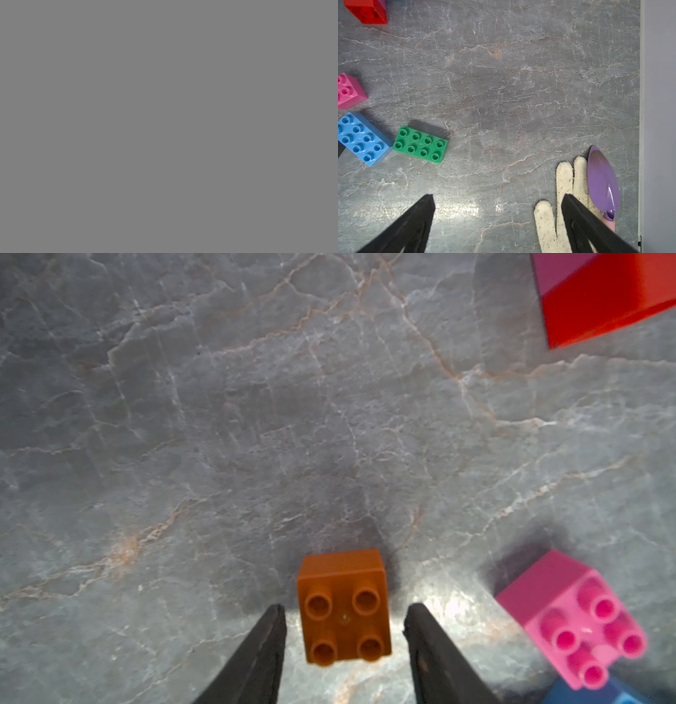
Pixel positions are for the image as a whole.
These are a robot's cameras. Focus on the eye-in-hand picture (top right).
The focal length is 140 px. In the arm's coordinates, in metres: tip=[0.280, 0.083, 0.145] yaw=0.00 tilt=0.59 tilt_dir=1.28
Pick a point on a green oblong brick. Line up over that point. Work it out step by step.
Green oblong brick: pixel (420, 144)
Spot straight below the gripper: (481, 165)
Gap right in the picture ≈ -0.086 m
Gap up in the picture ≈ 0.031 m
Picture right, in the arm's axes = (cos(yaw), sin(yaw)) = (cos(0.00), sin(0.00)) = (1.000, 0.000)
Picture up, in the arm's axes = (-sin(yaw), cos(yaw)) = (0.000, 1.000)
Move = gap right × picture right + gap up × picture up = -0.086 × (1.000, 0.000) + 0.031 × (0.000, 1.000) = (-0.086, 0.031) m
Target = tip + move = (0.280, 0.083) + (-0.086, 0.031) = (0.194, 0.114) m
Distance to move = √((-0.086)² + 0.031²) = 0.091 m
Lined up before the move (within 0.02 m)? 0.091 ≥ 0.02, so no
